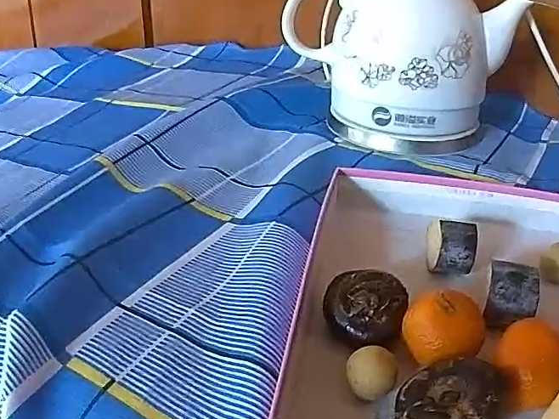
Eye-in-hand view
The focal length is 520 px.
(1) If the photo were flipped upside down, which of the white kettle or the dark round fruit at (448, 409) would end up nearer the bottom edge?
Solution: the white kettle
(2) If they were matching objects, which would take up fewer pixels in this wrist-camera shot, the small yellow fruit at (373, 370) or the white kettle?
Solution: the white kettle
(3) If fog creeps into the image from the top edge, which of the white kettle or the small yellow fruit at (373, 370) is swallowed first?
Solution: the white kettle
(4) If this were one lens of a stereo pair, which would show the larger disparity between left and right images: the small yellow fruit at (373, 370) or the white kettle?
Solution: the small yellow fruit
